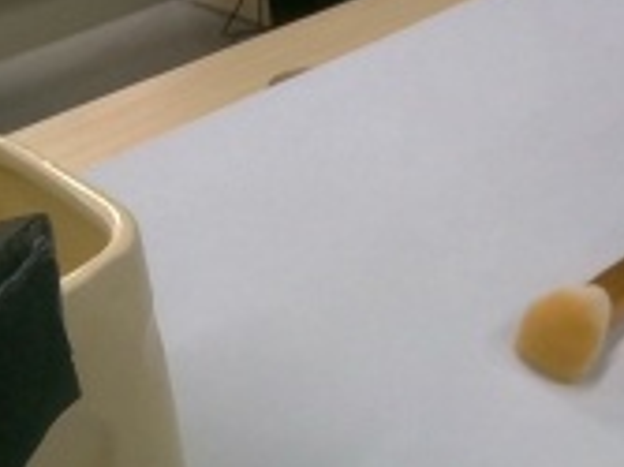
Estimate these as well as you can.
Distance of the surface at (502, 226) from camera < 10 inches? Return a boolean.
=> False
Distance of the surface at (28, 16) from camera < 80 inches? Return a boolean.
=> True
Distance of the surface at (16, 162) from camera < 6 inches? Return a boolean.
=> False
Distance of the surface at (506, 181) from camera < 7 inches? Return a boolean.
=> False
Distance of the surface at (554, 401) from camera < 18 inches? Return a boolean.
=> True
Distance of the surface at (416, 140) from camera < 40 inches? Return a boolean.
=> True
